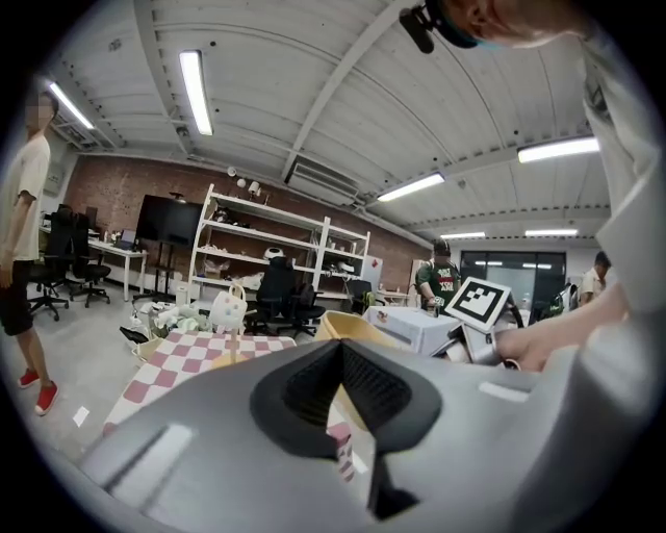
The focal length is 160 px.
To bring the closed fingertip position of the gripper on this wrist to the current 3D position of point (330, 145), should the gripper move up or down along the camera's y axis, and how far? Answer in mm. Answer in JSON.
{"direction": "up", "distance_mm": 1808}

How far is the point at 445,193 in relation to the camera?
7.986ft

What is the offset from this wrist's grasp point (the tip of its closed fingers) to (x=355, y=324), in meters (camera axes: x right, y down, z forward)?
(0.026, 0.049, 0.151)

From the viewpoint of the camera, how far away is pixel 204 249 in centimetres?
185.9

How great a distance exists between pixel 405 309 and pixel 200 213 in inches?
125.37

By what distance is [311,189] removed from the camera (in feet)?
9.323

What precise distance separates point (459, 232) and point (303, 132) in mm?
4561

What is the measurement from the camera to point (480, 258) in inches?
160.73

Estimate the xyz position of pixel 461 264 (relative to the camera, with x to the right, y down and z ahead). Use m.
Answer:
(4.360, -0.016, 4.588)

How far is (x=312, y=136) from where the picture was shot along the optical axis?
71.94 inches

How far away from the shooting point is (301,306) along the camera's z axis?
2.112m

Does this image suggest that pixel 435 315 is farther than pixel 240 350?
Yes

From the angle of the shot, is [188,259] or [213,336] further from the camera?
[188,259]

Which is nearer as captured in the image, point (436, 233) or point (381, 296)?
point (381, 296)

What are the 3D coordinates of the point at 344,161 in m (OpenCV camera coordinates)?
(0.153, -1.697, 2.294)

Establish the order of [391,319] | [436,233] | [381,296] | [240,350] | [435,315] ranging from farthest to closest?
[436,233] > [381,296] > [435,315] > [391,319] > [240,350]

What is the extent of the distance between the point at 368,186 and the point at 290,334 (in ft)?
9.250

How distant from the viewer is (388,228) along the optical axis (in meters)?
4.088

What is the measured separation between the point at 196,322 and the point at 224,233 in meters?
2.025

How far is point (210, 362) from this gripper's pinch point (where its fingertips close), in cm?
64.5

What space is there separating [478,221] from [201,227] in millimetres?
5214

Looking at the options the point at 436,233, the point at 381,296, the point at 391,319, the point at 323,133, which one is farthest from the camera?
the point at 436,233

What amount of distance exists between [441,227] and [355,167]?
2.693 m

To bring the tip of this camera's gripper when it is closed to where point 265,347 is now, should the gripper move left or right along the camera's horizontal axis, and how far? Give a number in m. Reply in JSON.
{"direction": "left", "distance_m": 0.340}

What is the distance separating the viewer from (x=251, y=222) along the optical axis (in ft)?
8.702

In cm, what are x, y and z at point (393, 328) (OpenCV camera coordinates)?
(46.8, 50.8, 117.0)

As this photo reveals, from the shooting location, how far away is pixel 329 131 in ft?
5.586
